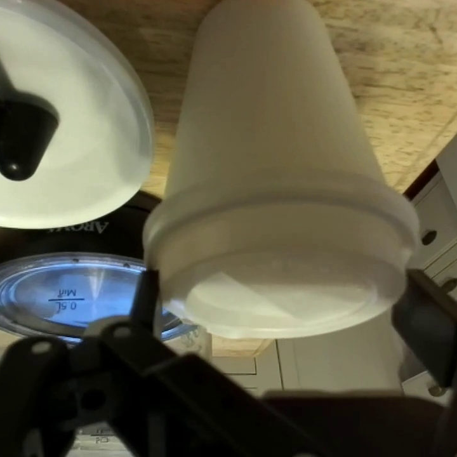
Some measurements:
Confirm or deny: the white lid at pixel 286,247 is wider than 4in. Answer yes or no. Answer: no
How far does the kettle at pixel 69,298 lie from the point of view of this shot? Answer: The camera is 11.7in from the kettle at pixel 69,298.
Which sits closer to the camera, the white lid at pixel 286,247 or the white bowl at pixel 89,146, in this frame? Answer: The white lid is closer to the camera.
